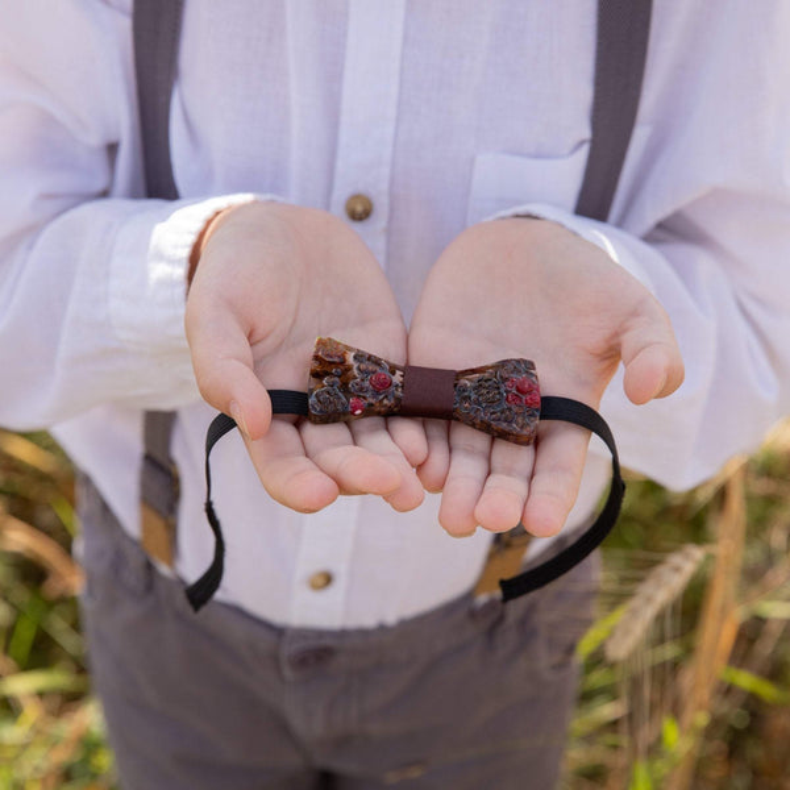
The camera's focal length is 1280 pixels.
<question>Report the depth value at the elastic band loop. Reply in plain English.</question>
<answer>The scene depth at the elastic band loop is 43.6 centimeters.</answer>
<question>please estimate depth for the shirt cuff at (158, 273)
Reply in plain English.</question>
<answer>The distance between the lens and the shirt cuff at (158, 273) is 46.8 centimeters.</answer>
<question>i need the depth for point (747, 436)
Reply in plain English.</question>
<answer>From where the picture was taken, point (747, 436) is about 53.3 centimeters away.</answer>
<question>Which of point (316, 181) and point (105, 523) is at the greater distance from the camera? Reply in plain English.</question>
<answer>Checking point (316, 181) against point (105, 523), the farther from the camera turns out to be point (105, 523).</answer>
<question>Work out how far point (566, 482) is from the camera's viewpoint. Reply in plain English.</question>
<answer>The camera sees point (566, 482) at a depth of 41.0 centimeters.</answer>
<question>If you stretched a string from the elastic band loop at (511, 583) straight to the shirt cuff at (158, 273), how long would it be? Reply in plain English.</question>
<answer>The elastic band loop at (511, 583) and the shirt cuff at (158, 273) sit about 16.9 centimeters from each other.</answer>
